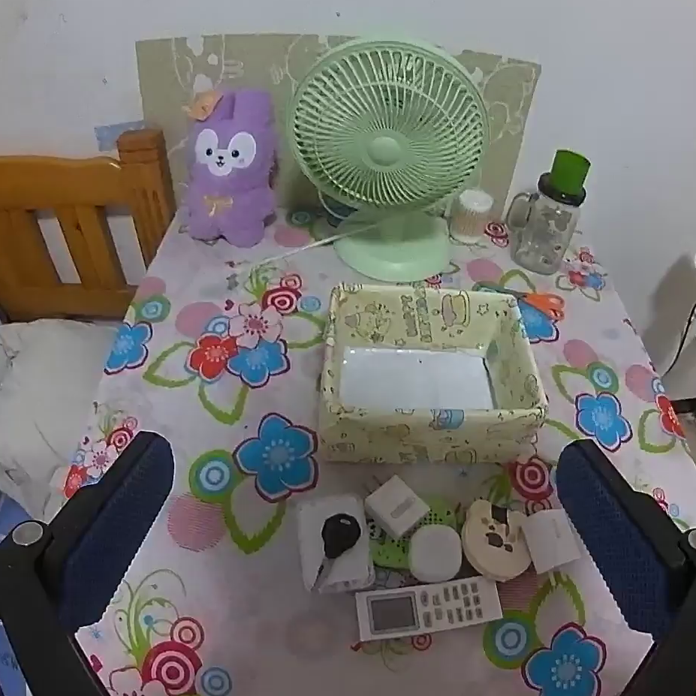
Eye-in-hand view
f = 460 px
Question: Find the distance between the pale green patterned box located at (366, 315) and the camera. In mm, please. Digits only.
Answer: 492

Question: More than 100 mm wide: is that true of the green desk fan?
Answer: Yes

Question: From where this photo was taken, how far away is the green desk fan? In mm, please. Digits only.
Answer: 429

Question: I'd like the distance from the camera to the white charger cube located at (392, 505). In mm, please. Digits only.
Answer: 371

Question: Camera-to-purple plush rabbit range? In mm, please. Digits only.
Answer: 607

